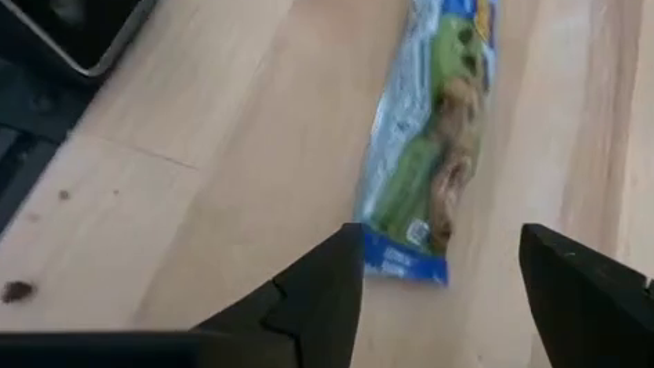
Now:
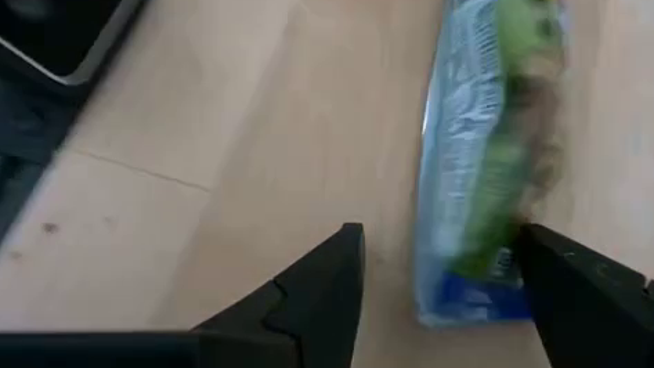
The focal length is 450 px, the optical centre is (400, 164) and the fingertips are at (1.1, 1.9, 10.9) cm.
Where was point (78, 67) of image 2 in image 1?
[98, 61]
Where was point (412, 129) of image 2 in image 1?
[366, 130]
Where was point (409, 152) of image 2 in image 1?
[363, 148]
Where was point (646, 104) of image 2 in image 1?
[553, 124]
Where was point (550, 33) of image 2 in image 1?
[474, 64]
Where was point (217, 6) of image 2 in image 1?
[214, 19]
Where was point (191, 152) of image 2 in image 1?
[188, 139]
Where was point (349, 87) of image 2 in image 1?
[321, 96]
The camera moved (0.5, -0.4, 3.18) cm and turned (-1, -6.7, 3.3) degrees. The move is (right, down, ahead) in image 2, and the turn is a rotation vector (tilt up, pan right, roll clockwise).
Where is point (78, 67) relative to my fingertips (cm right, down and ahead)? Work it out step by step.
Same point in image 1: (98, 61)
Lens distortion: small
With the camera's turn undone = (98, 61) rotated by (1, 6.7, -3.3) degrees = (163, 75)
Disparity in x = 163 - 78 = 85 px
Pixels from centre = 163 - 400 = -237 px
Depth = (focal length · move right - pixels from centre · move ahead) / disparity = (450 · 0.5 - (-237) · 3.18) / 85 = (225 - (-753.66)) / 85 = 978.66 / 85 = 11.5 cm
Right of the camera ≈ -8.4 cm
Down from the camera ≈ -2.5 cm
Offset = (right, down, depth) - fingertips = (-8.4, -2.5, 11.5) - (1.1, 1.9, 10.9) = (-9.5, -4.4, 0.6) cm
Between the fingers? no
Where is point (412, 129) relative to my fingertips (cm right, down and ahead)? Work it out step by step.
Same point in image 1: (366, 130)
Lens distortion: small
With the camera's turn undone = (366, 130) rotated by (1, 6.7, -3.3) degrees = (417, 123)
Disparity in y = 123 - 129 = -6 px, too small to triangulate
Estimated depth ≈ 12.6 cm
Right of the camera = (x - centre x) · depth / focal length = (412 - 400) · 12.6 / 450 = 0.3 cm
Down from the camera = (y - centre y) · depth / focal length = (129 - 164) · 12.6 / 450 = -1.0 cm
Offset = (right, down, depth) - fingertips = (0.3, -1.0, 12.6) - (1.1, 1.9, 10.9) = (-0.8, -2.9, 1.7) cm
Between the fingers? no
